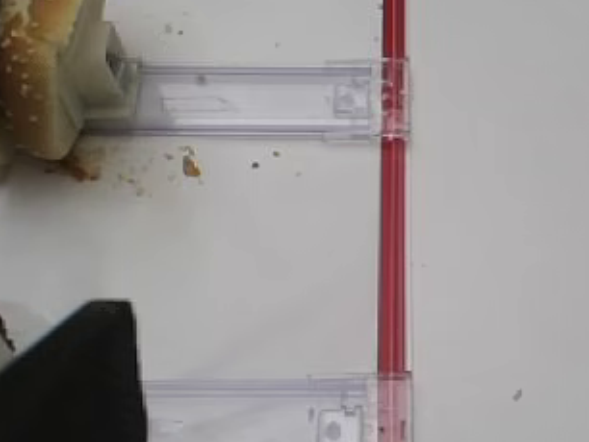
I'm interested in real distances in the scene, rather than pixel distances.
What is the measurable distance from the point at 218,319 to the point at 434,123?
0.387 feet

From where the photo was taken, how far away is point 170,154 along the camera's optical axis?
389mm

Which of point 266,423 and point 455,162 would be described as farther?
point 455,162

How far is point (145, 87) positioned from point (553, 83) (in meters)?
0.175

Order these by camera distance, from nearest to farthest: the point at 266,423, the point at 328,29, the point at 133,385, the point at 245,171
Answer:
the point at 133,385
the point at 266,423
the point at 245,171
the point at 328,29

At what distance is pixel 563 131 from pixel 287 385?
0.497 ft

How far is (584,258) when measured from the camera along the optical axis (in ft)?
1.163

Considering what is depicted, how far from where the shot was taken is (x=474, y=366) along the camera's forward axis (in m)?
0.340

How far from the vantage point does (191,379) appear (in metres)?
0.347

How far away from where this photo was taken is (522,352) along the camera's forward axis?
34.1cm

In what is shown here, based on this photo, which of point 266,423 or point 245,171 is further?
point 245,171

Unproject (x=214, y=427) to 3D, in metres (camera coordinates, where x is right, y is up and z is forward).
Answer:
(-0.026, -0.070, 0.339)

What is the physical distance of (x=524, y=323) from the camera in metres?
0.345

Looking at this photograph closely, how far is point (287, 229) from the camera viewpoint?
37.0 cm

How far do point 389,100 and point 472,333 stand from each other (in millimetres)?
106

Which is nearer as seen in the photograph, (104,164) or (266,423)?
(266,423)

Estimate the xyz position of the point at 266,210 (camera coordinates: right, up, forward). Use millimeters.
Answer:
(-11, 4, 375)

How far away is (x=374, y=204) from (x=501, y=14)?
112mm

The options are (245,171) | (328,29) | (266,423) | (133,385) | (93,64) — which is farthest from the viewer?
(328,29)

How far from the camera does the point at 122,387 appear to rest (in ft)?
0.381

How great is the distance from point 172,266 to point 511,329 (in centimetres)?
12.9

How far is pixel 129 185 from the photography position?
1.263 ft

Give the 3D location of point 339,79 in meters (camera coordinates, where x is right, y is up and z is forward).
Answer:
(0.019, 0.061, 0.400)
